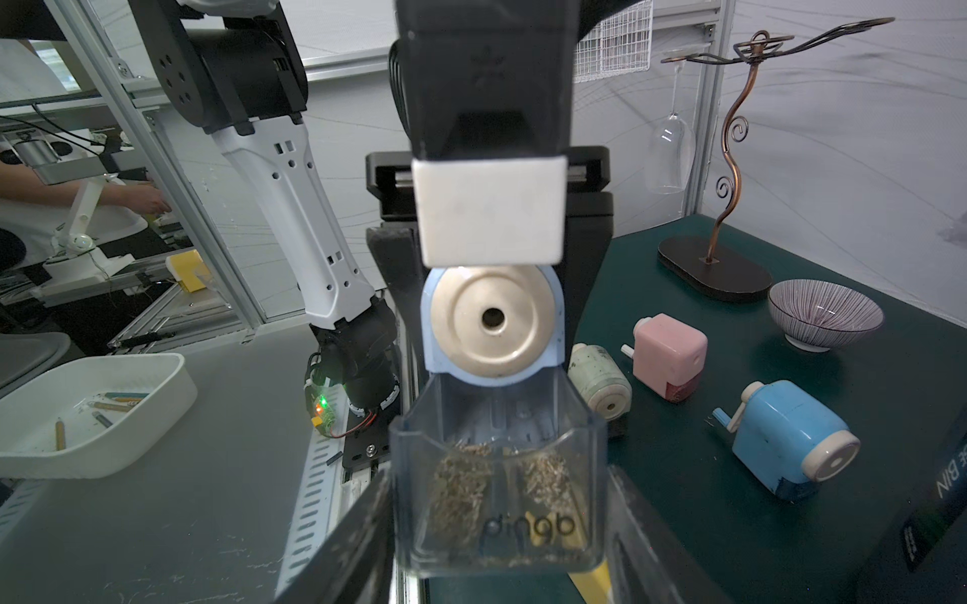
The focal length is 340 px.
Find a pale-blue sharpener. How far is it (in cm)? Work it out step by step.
Position in the image: (797, 445)
Opposite edges: (748, 467), (819, 401)
Span in pixels = sqrt((819 - 748)^2 + (467 - 401)^2) = 97 px
Real span: about 8.8 cm
Depth = focal length * real span / span in pixels = 340 * 8.8 / 97 = 30.8 cm
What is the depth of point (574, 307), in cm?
14.4
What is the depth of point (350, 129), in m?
0.58
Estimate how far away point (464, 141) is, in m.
0.07
